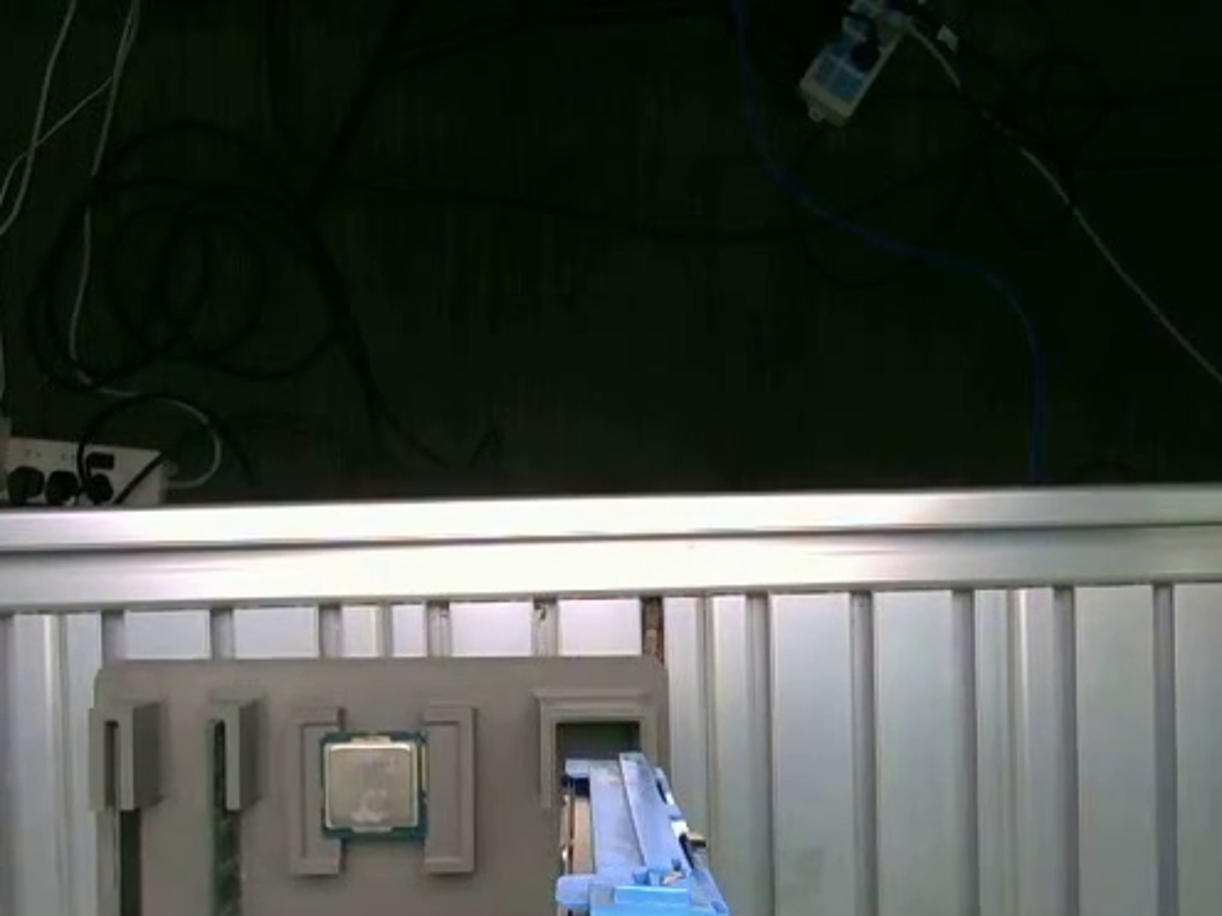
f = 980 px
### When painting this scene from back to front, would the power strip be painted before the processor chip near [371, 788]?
yes

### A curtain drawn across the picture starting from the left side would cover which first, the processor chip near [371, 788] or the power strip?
the power strip

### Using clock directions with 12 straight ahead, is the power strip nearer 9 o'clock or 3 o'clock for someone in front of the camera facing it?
3 o'clock

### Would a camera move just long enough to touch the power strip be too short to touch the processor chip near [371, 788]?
no

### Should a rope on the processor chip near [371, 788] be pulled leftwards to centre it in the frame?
no

